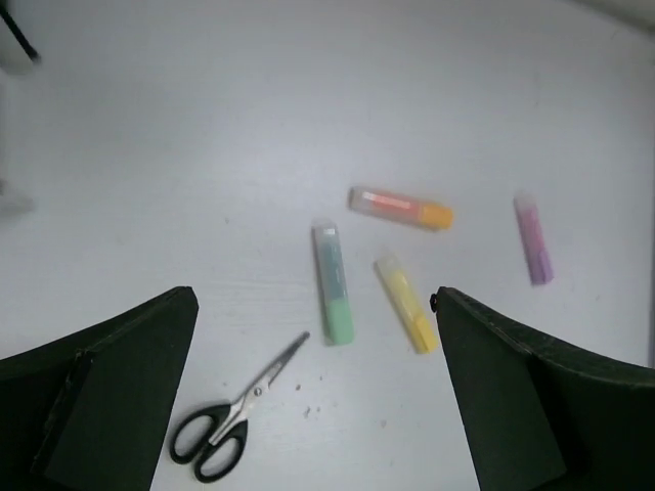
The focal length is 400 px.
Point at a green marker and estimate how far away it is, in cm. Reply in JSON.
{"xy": [325, 235], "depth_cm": 39.1}
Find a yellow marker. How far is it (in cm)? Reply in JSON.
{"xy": [394, 278], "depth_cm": 41.9}
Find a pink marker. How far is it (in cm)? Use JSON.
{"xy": [537, 258], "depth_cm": 49.4}
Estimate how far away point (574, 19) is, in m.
0.535
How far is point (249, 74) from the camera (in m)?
0.365
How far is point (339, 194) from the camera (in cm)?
40.1
